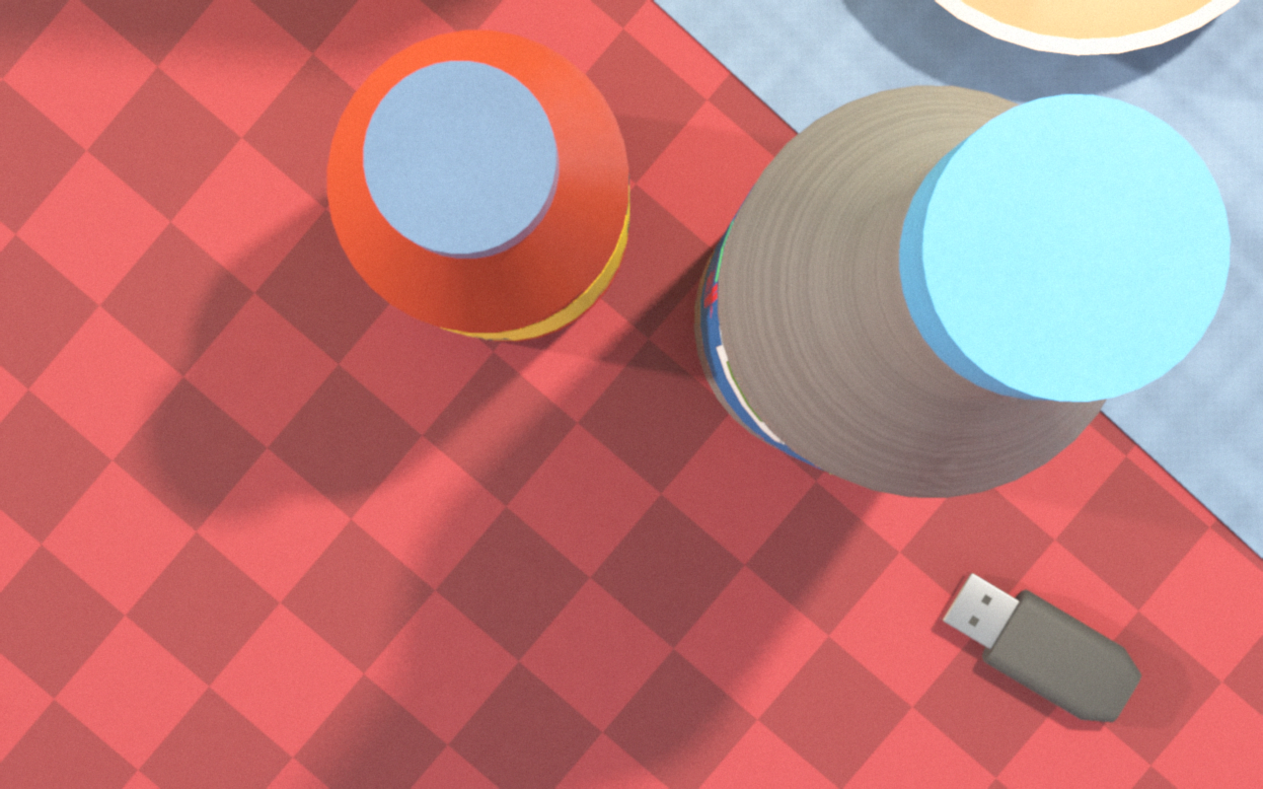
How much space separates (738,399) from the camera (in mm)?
331

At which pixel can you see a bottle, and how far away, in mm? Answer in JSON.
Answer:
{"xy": [958, 283], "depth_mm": 192}

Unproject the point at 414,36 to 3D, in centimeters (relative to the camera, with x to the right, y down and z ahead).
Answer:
(-4.7, -7.7, 42.3)

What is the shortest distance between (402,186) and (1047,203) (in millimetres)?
138

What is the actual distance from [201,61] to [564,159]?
0.438ft

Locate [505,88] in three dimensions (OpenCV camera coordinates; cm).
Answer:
(-2.0, -4.8, 30.5)

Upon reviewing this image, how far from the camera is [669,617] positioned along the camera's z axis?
0.424 meters

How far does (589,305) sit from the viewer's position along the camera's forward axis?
40.4 cm

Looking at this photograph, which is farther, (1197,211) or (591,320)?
(591,320)

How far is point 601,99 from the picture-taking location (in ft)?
1.117

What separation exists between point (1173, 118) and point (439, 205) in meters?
0.190

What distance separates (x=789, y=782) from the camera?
42.4cm

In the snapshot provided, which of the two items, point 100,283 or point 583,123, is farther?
point 100,283

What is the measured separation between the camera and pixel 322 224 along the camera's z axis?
424 millimetres

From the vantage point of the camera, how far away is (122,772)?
1.392 ft

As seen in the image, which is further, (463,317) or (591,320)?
(591,320)

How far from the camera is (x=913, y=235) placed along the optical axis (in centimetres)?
19.9

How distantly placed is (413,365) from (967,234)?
0.246 m
